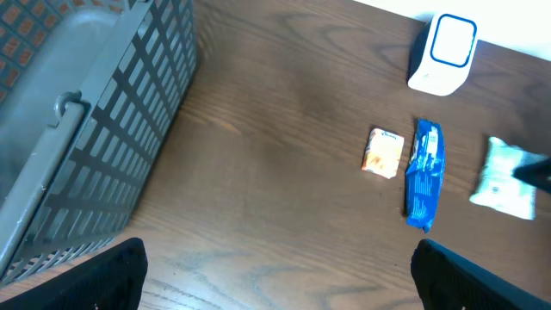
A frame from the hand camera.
1. Panning which way, left or right, would bring the white barcode scanner near 444,44 through the centre of the view before it exits?
right
2. With y measured upward from the image's bottom edge, is the y of the blue packet near 427,162 less than the y of the white barcode scanner near 444,44?
yes
